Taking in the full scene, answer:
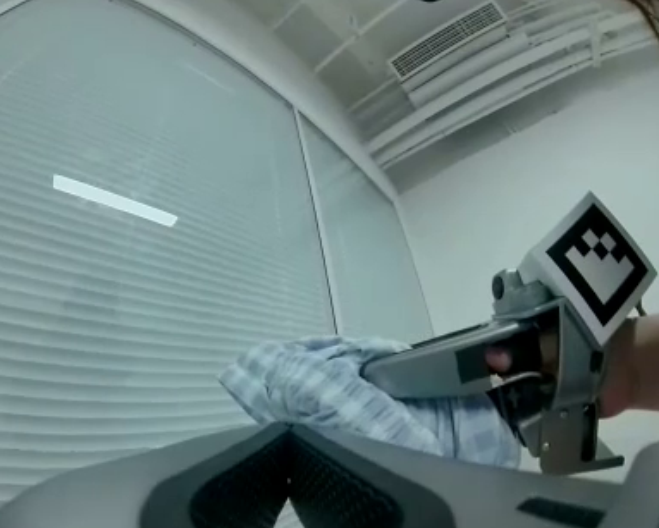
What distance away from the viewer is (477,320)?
1.53m

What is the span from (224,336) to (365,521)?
424 millimetres

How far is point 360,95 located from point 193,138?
1999mm

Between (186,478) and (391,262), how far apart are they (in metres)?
1.35

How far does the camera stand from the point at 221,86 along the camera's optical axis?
0.76 m

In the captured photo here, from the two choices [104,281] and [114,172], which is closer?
[104,281]

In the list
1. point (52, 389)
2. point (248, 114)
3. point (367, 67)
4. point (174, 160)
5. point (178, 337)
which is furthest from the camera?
point (367, 67)

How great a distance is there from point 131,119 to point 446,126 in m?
2.08

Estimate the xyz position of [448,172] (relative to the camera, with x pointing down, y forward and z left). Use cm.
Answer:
(-75.6, 207.6, -97.5)

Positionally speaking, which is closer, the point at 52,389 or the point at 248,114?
the point at 52,389

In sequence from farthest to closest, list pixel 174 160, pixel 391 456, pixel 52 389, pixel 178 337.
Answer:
pixel 174 160, pixel 178 337, pixel 52 389, pixel 391 456

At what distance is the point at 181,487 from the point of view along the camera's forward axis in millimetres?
45

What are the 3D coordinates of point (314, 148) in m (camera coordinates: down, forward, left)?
(-0.519, 1.143, 0.060)

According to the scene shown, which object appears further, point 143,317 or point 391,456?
point 143,317

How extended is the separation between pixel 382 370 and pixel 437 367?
0.04 meters

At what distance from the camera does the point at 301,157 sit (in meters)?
1.00

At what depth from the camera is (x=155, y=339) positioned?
317 millimetres

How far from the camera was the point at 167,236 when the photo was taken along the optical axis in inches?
16.03

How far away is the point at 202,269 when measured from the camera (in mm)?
443

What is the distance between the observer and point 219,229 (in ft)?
1.71

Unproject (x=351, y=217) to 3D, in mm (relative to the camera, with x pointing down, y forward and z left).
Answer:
(-203, 1147, -98)

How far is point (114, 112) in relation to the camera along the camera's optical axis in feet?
1.29

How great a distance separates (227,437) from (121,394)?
30.0 cm
